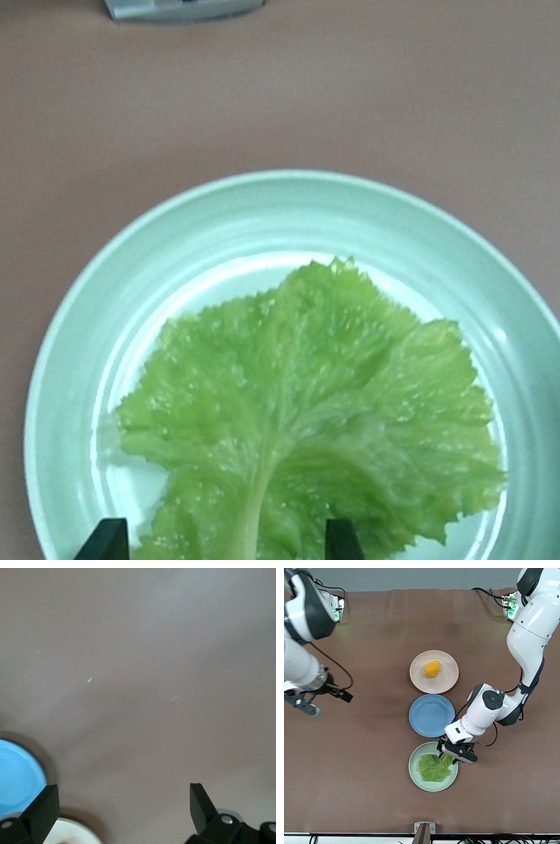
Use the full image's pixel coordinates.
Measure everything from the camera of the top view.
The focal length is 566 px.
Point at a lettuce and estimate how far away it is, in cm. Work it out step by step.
Location: (300, 435)
Edges: (140, 538), (487, 396)
Apparent span = sqrt((487 - 140)^2 + (538 - 396)^2) = 375 px
Real span ≈ 12.9 cm
Depth = focal length * real span / apparent span = 566 * 12.9 / 375 = 19.5 cm
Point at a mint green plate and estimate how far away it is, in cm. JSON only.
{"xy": [67, 409], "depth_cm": 18.1}
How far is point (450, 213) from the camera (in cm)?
26.3
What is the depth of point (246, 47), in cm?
27.9
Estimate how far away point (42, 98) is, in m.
0.248
